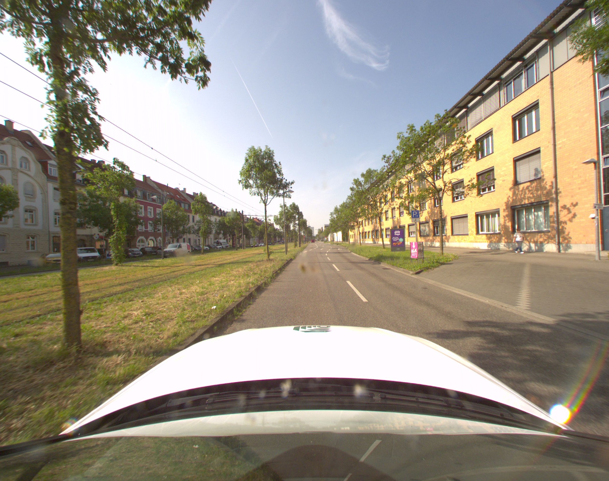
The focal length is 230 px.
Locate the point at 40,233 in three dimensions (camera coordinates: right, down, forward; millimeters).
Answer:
(-34236, -753, 29020)

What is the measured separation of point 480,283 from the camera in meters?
7.42

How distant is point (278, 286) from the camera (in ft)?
25.5

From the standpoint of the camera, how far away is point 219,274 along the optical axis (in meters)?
10.4

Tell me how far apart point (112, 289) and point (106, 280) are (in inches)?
124

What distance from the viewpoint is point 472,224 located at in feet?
70.9

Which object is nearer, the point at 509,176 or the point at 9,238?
the point at 509,176

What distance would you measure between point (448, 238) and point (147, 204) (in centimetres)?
5561

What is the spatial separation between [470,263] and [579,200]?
787 centimetres

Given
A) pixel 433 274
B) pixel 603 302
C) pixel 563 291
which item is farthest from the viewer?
pixel 433 274

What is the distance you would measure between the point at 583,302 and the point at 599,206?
479 inches

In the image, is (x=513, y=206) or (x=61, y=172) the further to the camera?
(x=513, y=206)

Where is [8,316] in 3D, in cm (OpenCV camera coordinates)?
(-705, 179, 535)

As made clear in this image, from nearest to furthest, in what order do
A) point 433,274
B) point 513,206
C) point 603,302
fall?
point 603,302 < point 433,274 < point 513,206

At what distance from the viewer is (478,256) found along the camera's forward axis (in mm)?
14503

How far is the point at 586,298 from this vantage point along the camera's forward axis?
5230mm

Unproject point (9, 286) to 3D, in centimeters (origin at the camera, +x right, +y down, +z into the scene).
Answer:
(-1258, 198, 959)

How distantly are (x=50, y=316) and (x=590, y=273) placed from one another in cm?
1552

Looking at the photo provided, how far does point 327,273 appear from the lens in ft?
34.4

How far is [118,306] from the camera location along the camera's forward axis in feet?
18.6

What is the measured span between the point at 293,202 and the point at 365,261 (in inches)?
1110

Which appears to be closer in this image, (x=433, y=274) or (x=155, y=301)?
(x=155, y=301)

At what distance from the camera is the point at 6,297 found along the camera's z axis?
7.59 m
